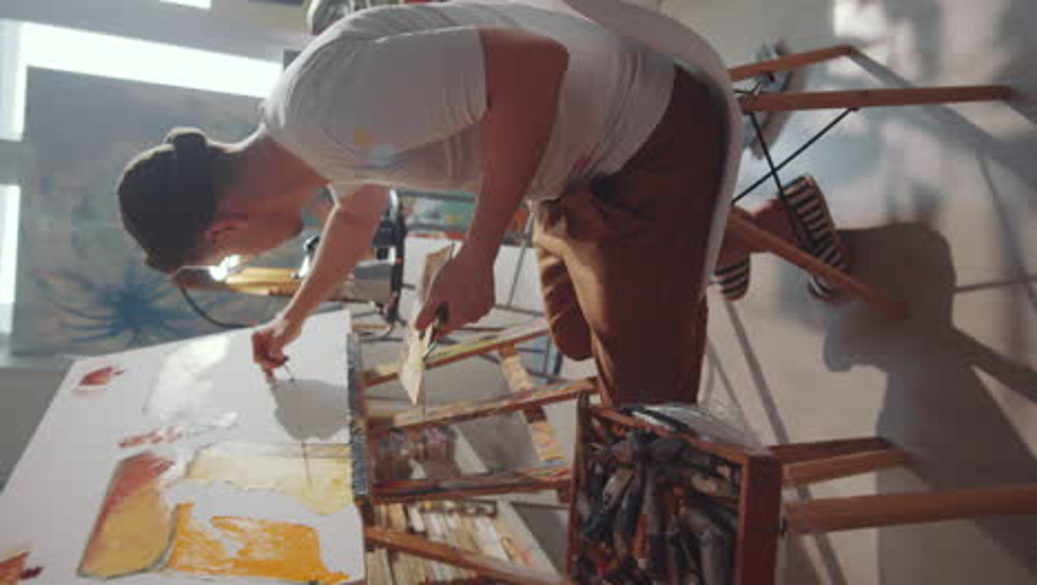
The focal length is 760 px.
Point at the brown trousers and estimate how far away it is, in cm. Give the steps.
Location: (637, 258)
Opposite edges: (606, 399), (681, 72)
Span in pixels = √((681 - 606)² + (399 - 72)²) = 335 px
Real span ≈ 44.1 cm
Depth = focal length · real span / span in pixels = 760 · 44.1 / 335 = 100.0 cm
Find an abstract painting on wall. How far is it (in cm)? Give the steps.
Location: (87, 222)
Opposite edges: (100, 353), (114, 80)
Span in pixels = √((114 - 100)² + (353 - 80)²) = 273 px
Real span ≈ 84.2 cm
Depth = focal length · real span / span in pixels = 760 · 84.2 / 273 = 234.4 cm
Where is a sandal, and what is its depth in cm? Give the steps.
Location: (816, 233)
Opposite edges: (798, 178), (836, 298)
Span in pixels = √((836 - 798)² + (298 - 178)²) = 126 px
Real span ≈ 21.8 cm
Depth = focal length · real span / span in pixels = 760 · 21.8 / 126 = 131.5 cm
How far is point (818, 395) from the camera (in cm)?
139.3
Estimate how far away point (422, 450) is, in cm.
223.4
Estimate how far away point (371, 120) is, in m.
0.781
